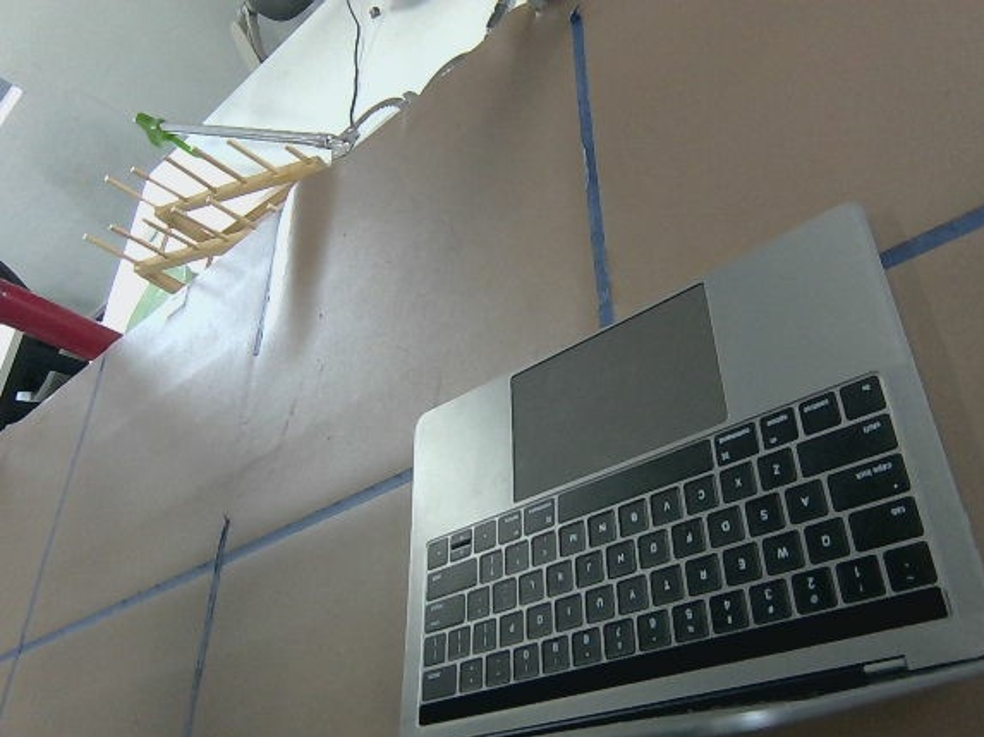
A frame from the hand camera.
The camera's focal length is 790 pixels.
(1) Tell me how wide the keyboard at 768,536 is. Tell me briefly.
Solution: Around 0.103 m across.
